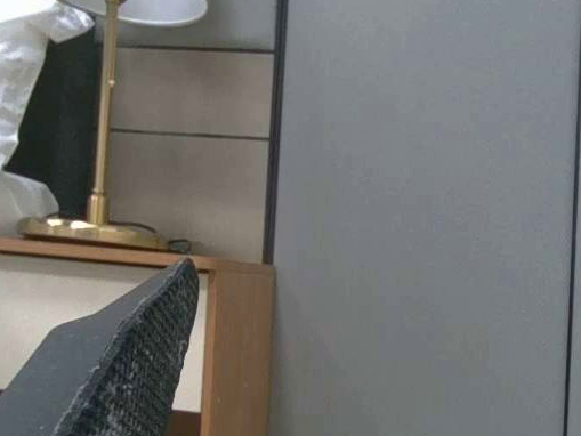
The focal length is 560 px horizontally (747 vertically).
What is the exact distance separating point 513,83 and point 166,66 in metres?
0.655

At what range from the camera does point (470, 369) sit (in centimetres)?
93.3

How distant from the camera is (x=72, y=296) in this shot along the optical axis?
809 mm

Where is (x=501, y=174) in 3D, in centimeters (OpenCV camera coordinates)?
(37.3, -5.9, 93.9)

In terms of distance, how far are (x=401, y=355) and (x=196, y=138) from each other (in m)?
0.493

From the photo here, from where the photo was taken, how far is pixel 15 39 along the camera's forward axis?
1046 millimetres

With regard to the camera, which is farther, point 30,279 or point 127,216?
point 127,216

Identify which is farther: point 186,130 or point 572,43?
point 186,130

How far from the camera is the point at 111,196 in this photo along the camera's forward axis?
114.3 cm

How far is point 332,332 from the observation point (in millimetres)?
1005

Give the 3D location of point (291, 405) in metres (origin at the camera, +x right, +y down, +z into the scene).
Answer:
(0.005, 0.259, 1.017)

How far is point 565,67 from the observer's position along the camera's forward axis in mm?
919

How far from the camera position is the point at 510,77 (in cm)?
94.5

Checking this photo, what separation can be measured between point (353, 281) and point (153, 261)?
0.362 meters

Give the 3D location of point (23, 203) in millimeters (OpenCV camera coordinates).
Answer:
(-429, -15, 986)

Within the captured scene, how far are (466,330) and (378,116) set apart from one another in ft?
1.083

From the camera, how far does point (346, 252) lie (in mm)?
1008

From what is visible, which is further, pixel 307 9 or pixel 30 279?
pixel 307 9

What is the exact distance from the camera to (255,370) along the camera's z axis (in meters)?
0.941

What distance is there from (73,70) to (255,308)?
496 mm

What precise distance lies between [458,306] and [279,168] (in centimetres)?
38.1
